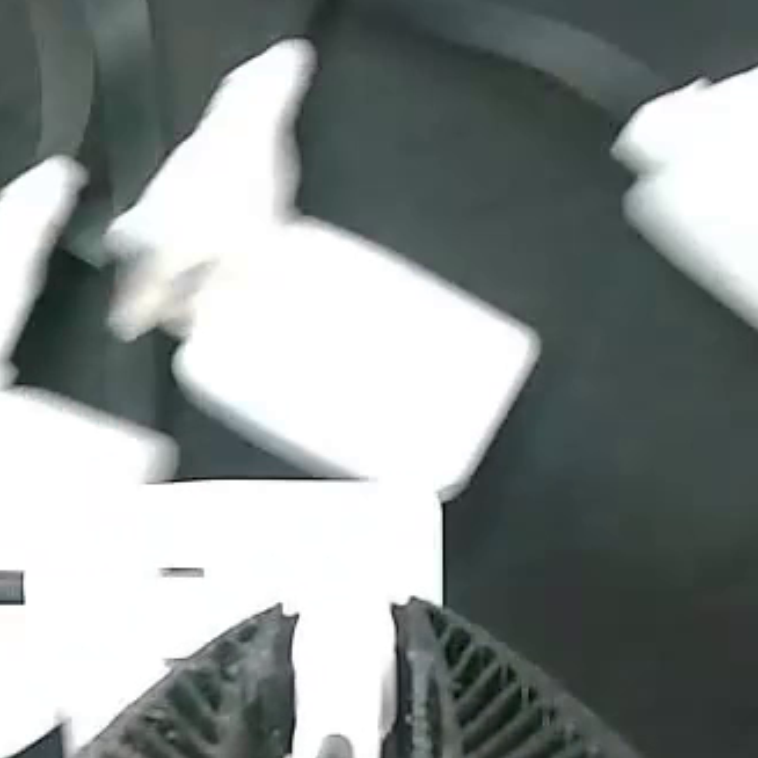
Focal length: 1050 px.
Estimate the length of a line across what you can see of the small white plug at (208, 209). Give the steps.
Physical size ≈ 6.0 cm
Edge pixels: (116, 330), (309, 78)
Size in the image = √((309 − 116)² + (330 − 78)²) = 317 px
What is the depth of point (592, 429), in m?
0.20
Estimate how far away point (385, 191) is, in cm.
19.8
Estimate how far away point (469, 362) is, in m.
0.18
